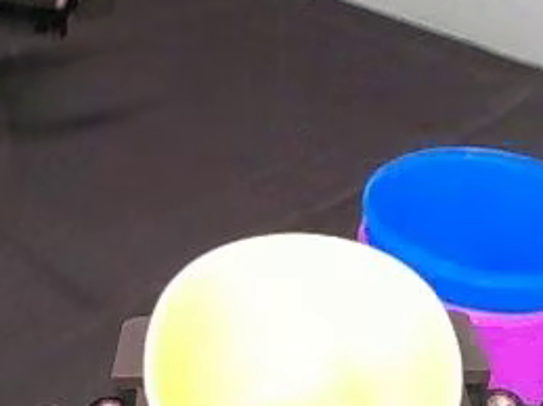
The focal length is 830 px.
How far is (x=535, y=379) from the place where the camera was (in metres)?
0.212

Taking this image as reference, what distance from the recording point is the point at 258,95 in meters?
0.492

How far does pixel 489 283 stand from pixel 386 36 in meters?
0.410

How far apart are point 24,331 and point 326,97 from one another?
0.811ft

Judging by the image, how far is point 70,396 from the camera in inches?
11.05

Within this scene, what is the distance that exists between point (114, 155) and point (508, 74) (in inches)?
10.03

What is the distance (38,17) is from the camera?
0.368m

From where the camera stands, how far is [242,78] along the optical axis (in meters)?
0.512

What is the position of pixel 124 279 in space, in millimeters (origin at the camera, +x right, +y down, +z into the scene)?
(-60, 31, 336)

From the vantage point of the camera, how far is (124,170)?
1.352 ft

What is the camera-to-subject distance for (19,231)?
0.364 meters

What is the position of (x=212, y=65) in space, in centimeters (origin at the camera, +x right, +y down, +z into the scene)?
(-3.8, -8.8, 52.8)

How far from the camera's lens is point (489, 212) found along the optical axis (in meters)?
0.239

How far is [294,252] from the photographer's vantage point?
0.182 m

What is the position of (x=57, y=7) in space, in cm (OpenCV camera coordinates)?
(-9.6, -8.8, 36.6)

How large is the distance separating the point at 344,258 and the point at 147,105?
31.4 centimetres

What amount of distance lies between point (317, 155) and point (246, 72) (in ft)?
0.374

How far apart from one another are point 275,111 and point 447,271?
11.37 inches
